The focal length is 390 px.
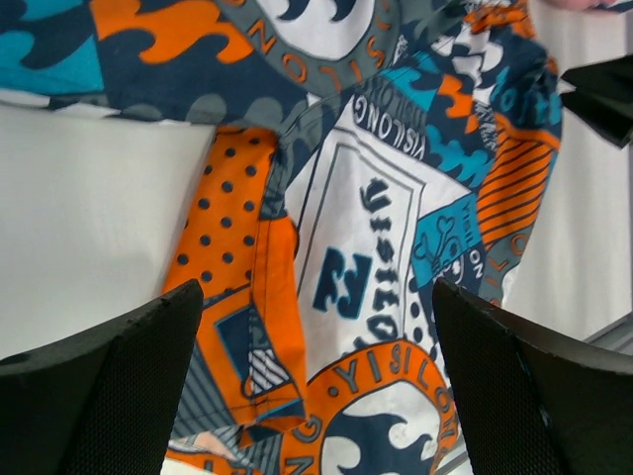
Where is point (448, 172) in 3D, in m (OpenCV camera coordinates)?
(0.103, -0.054, 0.308)

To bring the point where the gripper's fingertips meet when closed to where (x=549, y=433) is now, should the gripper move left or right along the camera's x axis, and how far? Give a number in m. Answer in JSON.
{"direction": "right", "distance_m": 0.046}

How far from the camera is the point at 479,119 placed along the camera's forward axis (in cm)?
34.5

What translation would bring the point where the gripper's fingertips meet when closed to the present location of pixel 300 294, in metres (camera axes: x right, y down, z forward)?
(-0.011, 0.017, 0.105)

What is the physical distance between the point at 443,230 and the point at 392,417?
152 millimetres

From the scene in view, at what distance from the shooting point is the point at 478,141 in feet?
1.10

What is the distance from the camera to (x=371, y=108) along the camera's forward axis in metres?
0.26

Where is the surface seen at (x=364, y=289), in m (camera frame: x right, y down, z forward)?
(0.029, 0.032, 0.255)

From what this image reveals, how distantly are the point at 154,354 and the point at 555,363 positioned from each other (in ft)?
0.31

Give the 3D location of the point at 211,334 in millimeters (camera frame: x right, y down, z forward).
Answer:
(-60, 52, 214)

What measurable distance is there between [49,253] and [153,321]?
119mm

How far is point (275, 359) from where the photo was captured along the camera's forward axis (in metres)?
0.22

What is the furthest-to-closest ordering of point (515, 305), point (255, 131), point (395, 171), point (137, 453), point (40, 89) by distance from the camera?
point (515, 305) > point (395, 171) > point (255, 131) > point (40, 89) > point (137, 453)

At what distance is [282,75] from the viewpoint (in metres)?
0.23

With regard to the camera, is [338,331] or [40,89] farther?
[338,331]

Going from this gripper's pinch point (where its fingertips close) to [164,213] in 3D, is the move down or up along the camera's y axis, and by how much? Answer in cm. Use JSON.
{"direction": "up", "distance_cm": 3.3}

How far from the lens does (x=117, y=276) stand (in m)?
0.20

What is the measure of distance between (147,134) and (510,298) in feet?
1.27

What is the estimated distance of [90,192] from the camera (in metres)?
0.19

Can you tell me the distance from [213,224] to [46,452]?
0.512 feet

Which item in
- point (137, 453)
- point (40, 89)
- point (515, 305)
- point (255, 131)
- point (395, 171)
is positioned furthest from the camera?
point (515, 305)

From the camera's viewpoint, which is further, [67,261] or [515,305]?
[515,305]

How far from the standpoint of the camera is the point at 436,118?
304mm

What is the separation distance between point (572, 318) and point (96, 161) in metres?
0.56

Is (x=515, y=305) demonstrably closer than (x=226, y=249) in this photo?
No

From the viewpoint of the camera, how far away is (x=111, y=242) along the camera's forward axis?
0.20 metres

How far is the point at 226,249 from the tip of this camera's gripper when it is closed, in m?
0.09
